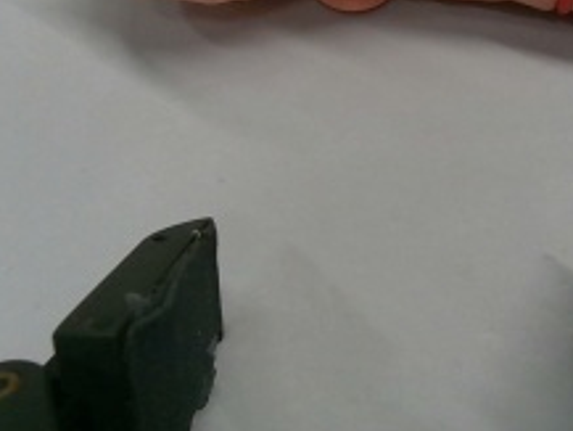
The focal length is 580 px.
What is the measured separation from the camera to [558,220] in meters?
0.11

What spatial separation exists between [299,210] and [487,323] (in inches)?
1.75

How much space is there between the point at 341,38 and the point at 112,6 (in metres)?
0.06

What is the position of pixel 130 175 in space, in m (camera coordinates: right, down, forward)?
(-0.033, -0.009, 0.131)

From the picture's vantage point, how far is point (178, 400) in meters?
0.08

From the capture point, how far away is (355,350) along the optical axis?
0.347 feet

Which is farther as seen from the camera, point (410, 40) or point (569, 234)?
point (410, 40)

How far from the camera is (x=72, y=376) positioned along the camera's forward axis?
0.07m

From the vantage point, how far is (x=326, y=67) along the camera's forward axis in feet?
0.46

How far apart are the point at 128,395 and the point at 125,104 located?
0.298ft

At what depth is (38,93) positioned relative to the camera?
146mm

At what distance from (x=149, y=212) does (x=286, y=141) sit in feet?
0.11

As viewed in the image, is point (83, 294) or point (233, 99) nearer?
point (83, 294)

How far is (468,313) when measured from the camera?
106 mm

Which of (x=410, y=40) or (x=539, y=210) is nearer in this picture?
(x=539, y=210)

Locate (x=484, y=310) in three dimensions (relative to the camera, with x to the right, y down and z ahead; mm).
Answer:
(38, 18, 106)

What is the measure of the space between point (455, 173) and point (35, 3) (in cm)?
11.9

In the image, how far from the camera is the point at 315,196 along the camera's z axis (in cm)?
12.3

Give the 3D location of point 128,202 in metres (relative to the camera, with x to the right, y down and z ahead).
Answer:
(-0.033, -0.003, 0.127)

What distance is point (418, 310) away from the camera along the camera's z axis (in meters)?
0.11
